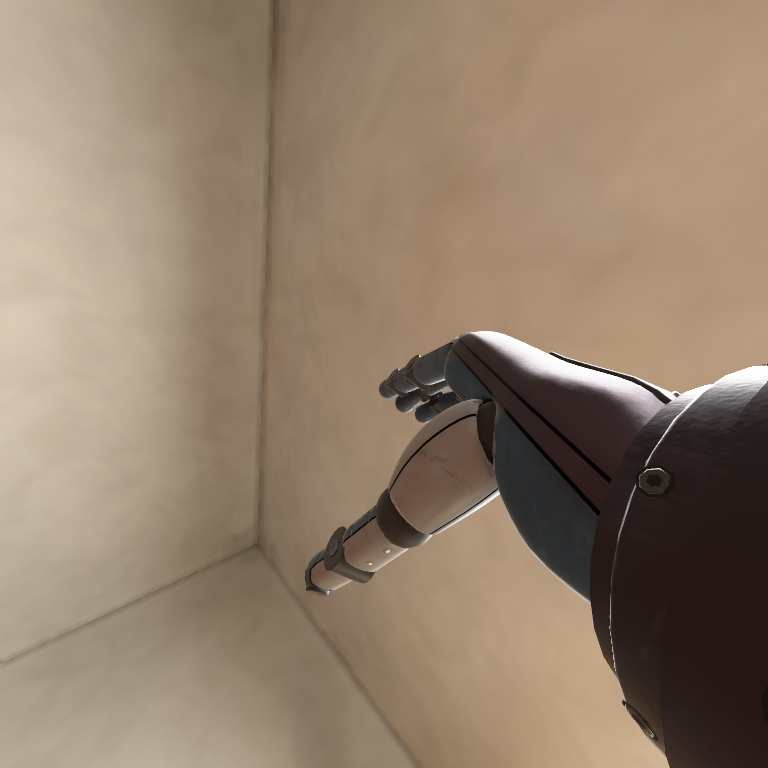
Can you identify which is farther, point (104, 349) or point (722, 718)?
point (104, 349)

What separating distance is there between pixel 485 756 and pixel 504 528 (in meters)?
1.312

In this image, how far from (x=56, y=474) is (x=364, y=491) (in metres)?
2.154

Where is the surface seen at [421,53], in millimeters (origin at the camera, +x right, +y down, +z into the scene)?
(181, -1597, 1501)

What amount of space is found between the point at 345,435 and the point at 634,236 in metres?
1.831

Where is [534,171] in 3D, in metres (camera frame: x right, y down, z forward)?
(0.586, -0.828, 1.210)

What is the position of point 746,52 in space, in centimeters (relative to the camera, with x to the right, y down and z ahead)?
(96.8, -88.6, 83.0)

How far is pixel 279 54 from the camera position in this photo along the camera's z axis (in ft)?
7.618

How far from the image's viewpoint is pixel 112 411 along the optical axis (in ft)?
7.521

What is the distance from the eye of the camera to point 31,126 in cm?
170.0

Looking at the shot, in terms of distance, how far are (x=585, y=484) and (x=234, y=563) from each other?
4.059 m

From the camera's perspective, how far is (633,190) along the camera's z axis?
101.4 centimetres

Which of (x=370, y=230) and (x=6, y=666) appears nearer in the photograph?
(x=370, y=230)

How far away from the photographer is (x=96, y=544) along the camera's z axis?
245.0 cm

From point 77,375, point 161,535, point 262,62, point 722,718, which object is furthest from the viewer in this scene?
point 161,535

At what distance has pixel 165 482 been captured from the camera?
2687mm

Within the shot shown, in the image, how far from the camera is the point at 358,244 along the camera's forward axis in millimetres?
1932

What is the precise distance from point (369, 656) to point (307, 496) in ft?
4.036

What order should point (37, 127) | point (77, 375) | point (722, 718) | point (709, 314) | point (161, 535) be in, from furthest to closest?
point (161, 535)
point (77, 375)
point (37, 127)
point (709, 314)
point (722, 718)

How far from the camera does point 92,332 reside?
2.099 metres

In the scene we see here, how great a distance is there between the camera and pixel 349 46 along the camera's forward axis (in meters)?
1.823

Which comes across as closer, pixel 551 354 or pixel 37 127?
pixel 551 354

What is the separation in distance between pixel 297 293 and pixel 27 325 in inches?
64.12
